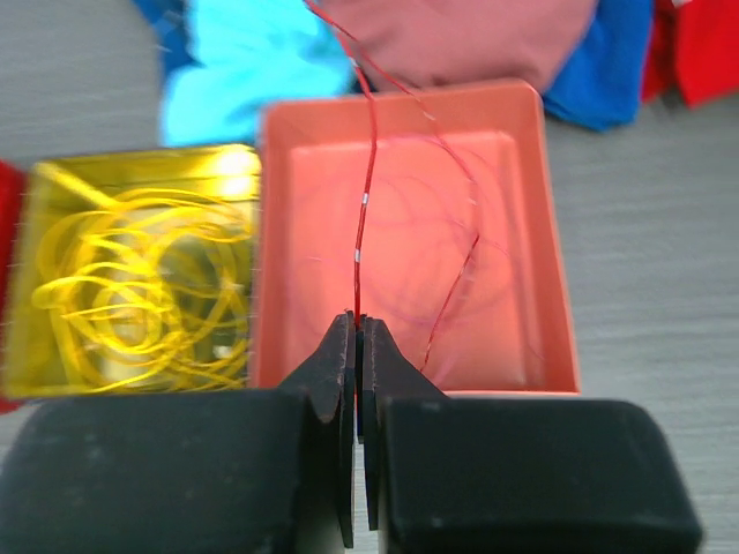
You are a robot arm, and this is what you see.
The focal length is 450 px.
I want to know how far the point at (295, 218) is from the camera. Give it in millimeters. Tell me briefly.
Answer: The camera is separated from the point at (295, 218) by 345 millimeters.
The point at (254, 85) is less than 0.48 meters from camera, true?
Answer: Yes.
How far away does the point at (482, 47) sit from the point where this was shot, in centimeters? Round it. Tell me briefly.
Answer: The point at (482, 47) lies at roughly 28 centimeters from the camera.
